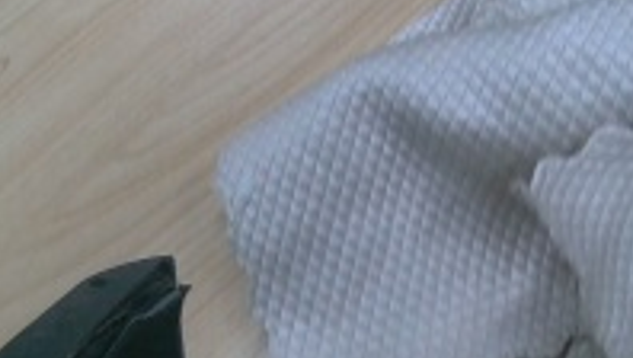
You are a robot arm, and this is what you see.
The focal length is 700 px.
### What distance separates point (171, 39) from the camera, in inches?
~8.0 in

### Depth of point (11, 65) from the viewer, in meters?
~0.207 m

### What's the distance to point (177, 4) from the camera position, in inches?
~8.2 in

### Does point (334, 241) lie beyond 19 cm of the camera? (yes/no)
no

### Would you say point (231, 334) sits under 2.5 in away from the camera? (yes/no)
no

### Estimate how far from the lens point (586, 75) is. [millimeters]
~127 mm

